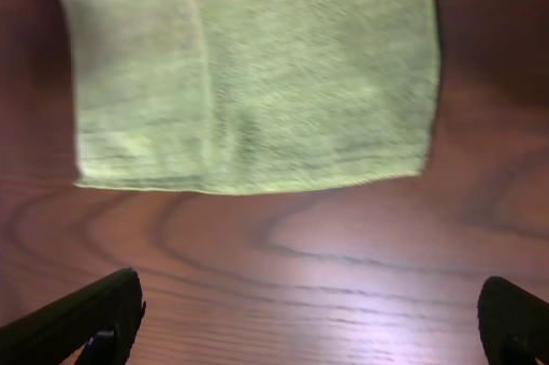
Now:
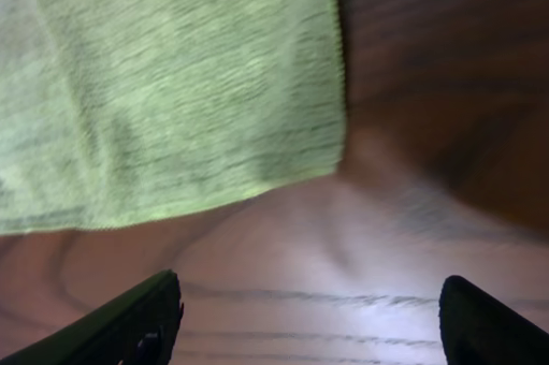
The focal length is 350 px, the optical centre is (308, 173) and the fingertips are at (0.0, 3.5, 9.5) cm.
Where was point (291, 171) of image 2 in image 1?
[390, 170]
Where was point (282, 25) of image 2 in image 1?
[395, 67]
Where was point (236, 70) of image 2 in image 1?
[354, 93]
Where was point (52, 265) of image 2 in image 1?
[159, 218]
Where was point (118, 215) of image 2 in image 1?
[237, 185]
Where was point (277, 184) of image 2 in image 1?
[378, 177]
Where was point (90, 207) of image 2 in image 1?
[209, 177]
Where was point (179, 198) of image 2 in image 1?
[291, 179]
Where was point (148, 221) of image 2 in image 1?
[263, 193]
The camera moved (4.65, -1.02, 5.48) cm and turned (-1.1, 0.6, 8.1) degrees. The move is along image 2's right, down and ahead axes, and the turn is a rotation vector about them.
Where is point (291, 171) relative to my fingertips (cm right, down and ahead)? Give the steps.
Match in image 1: (390, 170)
Lens distortion: small
Corrected for the turn = (390, 170) rotated by (1.1, -0.6, -8.1) degrees = (384, 152)
Disparity in x = 384 - 291 = 93 px
Pixels from centre = 384 - 308 = 76 px
Depth = (focal length * move right - pixels from centre * move ahead) / disparity = (350 * 4.65 - 76 * 5.48) / 93 = (1627.5 - 416.48) / 93 = 1211.02 / 93 = 13.0 cm
Right of the camera = (x - centre x) * depth / focal length = (291 - 308) * 13.0 / 350 = -0.6 cm
Down from the camera = (y - centre y) * depth / focal length = (171 - 173) * 13.0 / 350 = -0.1 cm
From the fingertips = (right, down, depth) - fingertips = (-0.6, -0.1, 13.0) - (0.0, 3.5, 9.5) = (-0.6, -3.6, 3.5) cm
Would the fingertips close on that exact spot? no
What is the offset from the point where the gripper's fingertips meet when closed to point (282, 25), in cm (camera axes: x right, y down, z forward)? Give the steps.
Match in image 1: (395, 67)
Lens distortion: small
Corrected for the turn = (395, 67) rotated by (1.1, -0.6, -8.1) degrees = (375, 49)
Disparity in x = 375 - 282 = 93 px
Pixels from centre = 375 - 308 = 67 px
Depth = (focal length * move right - pixels from centre * move ahead) / disparity = (350 * 4.65 - 67 * 5.48) / 93 = (1627.5 - 367.16) / 93 = 1260.34 / 93 = 13.6 cm
Right of the camera = (x - centre x) * depth / focal length = (282 - 308) * 13.6 / 350 = -1.0 cm
Down from the camera = (y - centre y) * depth / focal length = (25 - 173) * 13.6 / 350 = -5.8 cm
From the fingertips = (right, down, depth) - fingertips = (-1.0, -5.8, 13.6) - (0.0, 3.5, 9.5) = (-1.0, -9.3, 4.1) cm
Would the fingertips close on that exact spot? no
